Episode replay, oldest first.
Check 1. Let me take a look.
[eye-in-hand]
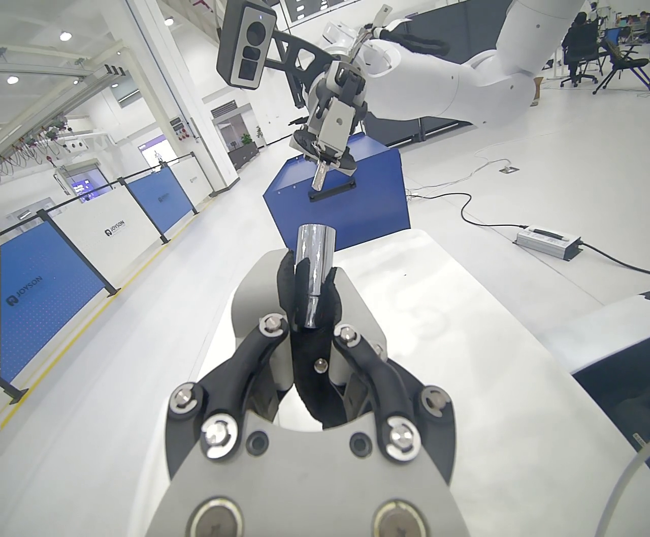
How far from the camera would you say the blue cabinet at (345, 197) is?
0.7 m

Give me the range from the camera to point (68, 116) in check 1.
5.1 m

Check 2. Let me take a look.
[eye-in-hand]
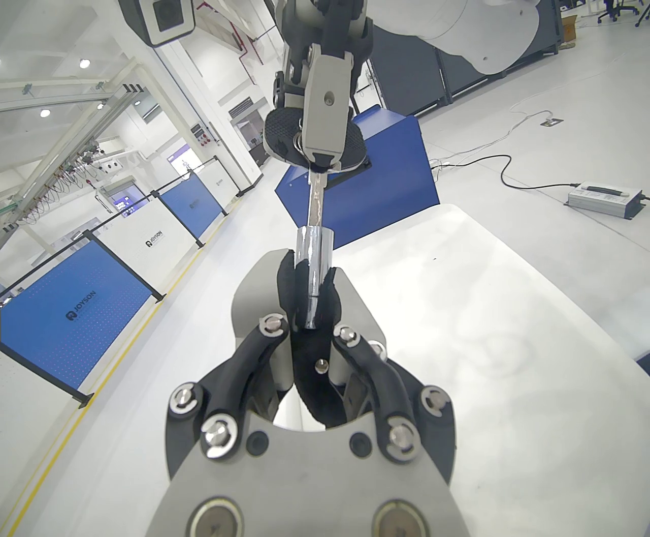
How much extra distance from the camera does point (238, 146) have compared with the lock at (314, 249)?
6.1 m

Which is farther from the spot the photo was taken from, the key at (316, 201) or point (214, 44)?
point (214, 44)

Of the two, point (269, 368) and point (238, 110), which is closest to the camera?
point (269, 368)

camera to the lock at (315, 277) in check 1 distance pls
0.1 m

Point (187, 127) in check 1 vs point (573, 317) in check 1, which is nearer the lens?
point (573, 317) in check 1

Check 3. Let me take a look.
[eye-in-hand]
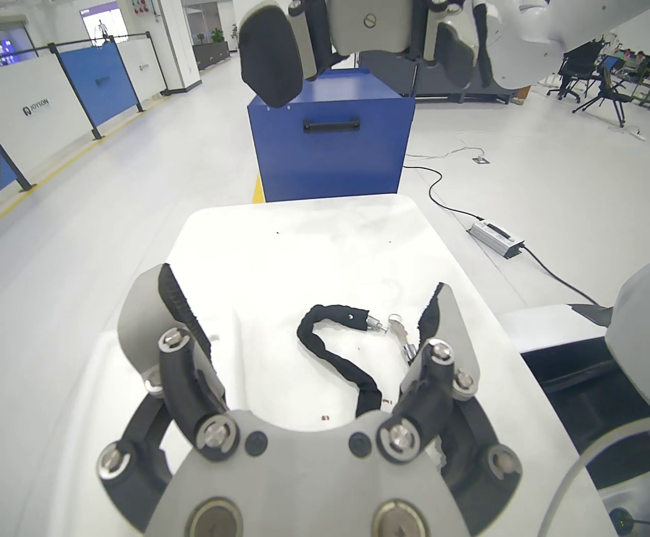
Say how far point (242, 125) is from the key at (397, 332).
3.5 m

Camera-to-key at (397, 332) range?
0.4 m

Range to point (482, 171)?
2.0 m

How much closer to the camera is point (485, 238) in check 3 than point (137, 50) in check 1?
2.8 m

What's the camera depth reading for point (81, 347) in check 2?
2.3 m

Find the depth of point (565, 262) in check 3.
1.3 m

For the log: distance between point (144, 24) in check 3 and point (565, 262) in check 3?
7.1 m

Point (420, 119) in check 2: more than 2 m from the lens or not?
yes

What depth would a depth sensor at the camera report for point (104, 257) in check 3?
1.5 m

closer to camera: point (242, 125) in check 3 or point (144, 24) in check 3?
point (242, 125) in check 3

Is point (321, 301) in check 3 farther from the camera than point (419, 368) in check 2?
yes

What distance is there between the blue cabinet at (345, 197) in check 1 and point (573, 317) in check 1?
1.0 m

